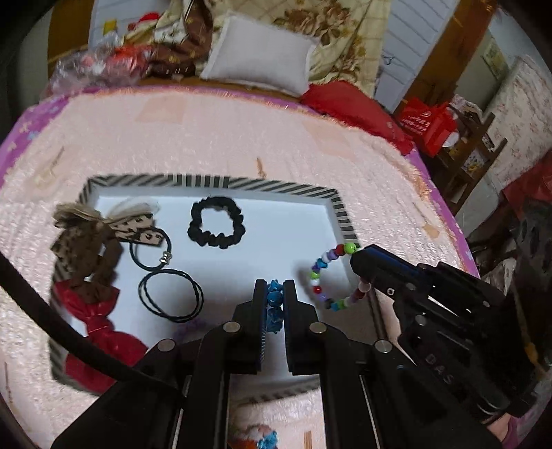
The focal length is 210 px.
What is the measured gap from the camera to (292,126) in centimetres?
43.4

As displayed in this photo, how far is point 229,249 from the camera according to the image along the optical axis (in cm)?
22.5

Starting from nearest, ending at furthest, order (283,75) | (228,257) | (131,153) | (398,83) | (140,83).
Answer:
(228,257) < (131,153) < (140,83) < (283,75) < (398,83)

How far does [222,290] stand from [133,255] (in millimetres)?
101

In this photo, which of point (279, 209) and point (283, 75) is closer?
point (279, 209)

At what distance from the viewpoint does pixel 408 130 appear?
0.93 m

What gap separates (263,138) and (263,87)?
1.430 feet

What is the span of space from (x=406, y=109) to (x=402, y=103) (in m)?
0.04

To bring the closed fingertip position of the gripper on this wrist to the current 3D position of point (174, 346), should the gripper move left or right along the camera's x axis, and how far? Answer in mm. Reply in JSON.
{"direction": "left", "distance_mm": 39}

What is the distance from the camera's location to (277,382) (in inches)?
6.45

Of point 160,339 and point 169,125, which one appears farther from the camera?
point 169,125

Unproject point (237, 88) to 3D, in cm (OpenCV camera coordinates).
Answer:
(-13.2, -48.2, 59.2)

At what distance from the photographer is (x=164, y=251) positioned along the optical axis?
196 millimetres

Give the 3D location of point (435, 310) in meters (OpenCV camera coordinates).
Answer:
(0.088, 0.043, 0.086)

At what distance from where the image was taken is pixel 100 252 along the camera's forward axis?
0.15m

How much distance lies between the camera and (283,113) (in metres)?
0.46

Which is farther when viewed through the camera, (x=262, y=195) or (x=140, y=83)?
(x=140, y=83)

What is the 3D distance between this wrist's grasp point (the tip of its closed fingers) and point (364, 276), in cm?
6.1

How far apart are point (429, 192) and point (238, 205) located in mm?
602

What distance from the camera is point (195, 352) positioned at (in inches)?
2.67

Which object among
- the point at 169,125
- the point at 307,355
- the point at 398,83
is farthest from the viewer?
the point at 398,83

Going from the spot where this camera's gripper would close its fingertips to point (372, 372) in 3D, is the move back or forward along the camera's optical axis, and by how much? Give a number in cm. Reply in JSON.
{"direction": "back", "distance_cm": 7.0}

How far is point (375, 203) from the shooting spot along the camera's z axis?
0.37m

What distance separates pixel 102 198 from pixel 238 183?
0.597ft

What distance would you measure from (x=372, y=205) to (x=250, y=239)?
0.25 metres

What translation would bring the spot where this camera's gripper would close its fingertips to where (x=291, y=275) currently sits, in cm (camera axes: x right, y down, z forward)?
(1.7, 1.4, 10.1)

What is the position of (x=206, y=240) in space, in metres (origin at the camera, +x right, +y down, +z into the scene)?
(-0.075, 0.009, 0.217)
